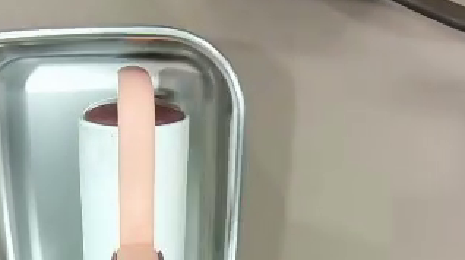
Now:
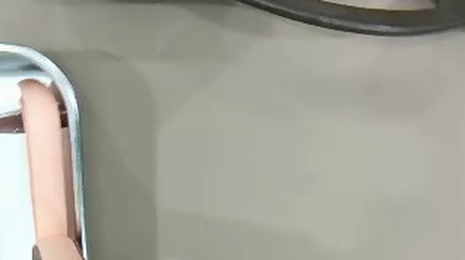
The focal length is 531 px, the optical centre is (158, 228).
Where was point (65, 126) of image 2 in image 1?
[220, 118]
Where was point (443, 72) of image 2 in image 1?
out of view
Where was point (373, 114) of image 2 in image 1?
out of view
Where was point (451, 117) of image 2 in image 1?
out of view
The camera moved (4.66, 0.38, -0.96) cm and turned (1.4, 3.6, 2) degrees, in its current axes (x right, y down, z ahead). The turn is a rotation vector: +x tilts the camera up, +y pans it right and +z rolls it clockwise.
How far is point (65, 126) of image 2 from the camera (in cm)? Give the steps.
In image 1: (220, 118)
Lens distortion: small
Without the rotation = (220, 118) rotated by (-1.4, -3.6, -2) degrees = (183, 130)
Shift in x = 183 − 65 = 118 px
Pixels from centre = 183 − 158 = 25 px
Depth = (focal length × move right − pixels from centre × move ahead) / shift = (531 × 4.66 − 25 × (-0.96)) / 118 = (2474.46 − (-24)) / 118 = 2498.46 / 118 = 21.2 cm
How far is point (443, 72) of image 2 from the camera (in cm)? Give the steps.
In image 1: out of view, so can't triangulate
Depth ≈ 23.4 cm
